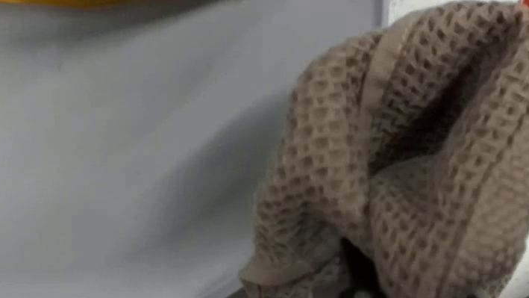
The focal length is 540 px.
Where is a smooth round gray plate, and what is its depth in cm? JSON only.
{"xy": [37, 141], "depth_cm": 21.3}
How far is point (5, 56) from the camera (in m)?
0.20
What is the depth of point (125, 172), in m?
0.23
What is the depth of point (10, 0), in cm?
15.4
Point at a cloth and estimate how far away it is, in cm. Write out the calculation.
Location: (412, 171)
Edge pixels: (381, 284), (454, 2)
Span in the image = √((454 − 381)² + (284 − 2)²) = 291 px
Actual span ≈ 6.7 cm
Depth = focal length × actual span ÷ span in the image = 540 × 6.7 ÷ 291 = 12.4 cm
